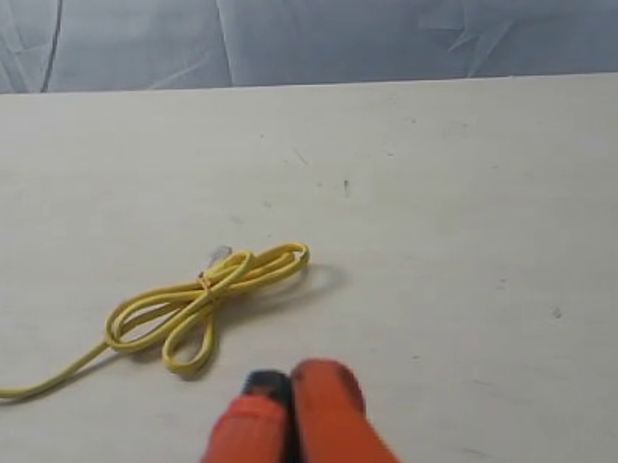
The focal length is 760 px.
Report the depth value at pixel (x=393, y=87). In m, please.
The camera is 0.653m from pixel (x=393, y=87).
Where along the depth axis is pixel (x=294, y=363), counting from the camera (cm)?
Depth: 38.5cm.
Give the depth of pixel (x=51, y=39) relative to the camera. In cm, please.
That's 82.6cm.
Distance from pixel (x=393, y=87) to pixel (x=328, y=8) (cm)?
Roughly 14.0cm.
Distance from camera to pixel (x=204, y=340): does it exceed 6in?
Yes.
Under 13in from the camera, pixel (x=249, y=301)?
No.
